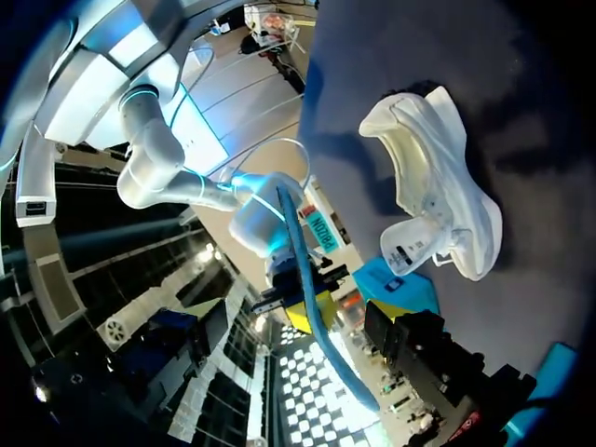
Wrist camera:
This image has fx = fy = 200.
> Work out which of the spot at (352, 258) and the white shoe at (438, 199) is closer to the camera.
white shoe at (438, 199)
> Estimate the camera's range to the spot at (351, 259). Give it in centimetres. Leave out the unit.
265.2
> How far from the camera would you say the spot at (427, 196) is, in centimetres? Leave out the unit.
16.5
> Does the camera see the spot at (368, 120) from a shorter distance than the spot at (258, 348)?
yes
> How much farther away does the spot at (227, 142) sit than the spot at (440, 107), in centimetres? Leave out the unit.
182.5
